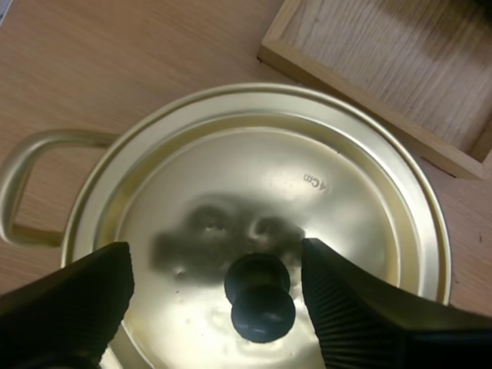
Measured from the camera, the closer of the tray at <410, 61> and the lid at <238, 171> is the lid.
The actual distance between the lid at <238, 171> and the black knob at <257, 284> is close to 4.6 cm.
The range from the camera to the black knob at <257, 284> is 10.8 cm.
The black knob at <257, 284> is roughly 2.0 cm across.
